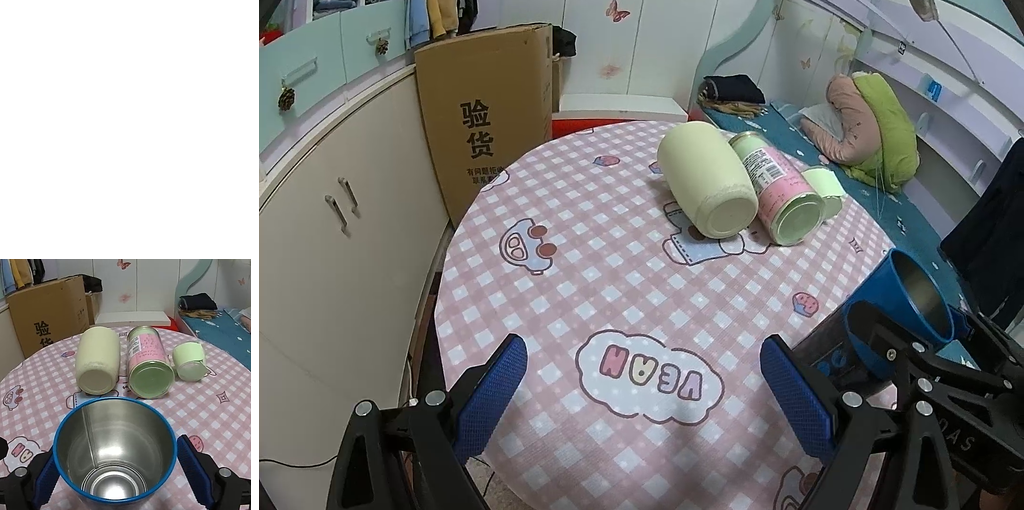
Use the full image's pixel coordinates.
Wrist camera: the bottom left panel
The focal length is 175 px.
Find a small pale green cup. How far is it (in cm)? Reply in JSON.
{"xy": [189, 363], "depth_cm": 26.2}
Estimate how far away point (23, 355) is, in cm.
111.6
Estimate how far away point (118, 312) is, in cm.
158.0
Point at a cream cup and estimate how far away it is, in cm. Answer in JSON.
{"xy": [97, 363], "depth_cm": 23.8}
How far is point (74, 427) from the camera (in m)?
0.117
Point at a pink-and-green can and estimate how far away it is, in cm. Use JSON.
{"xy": [148, 363], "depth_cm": 23.0}
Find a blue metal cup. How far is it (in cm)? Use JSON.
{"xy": [115, 458], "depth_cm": 14.6}
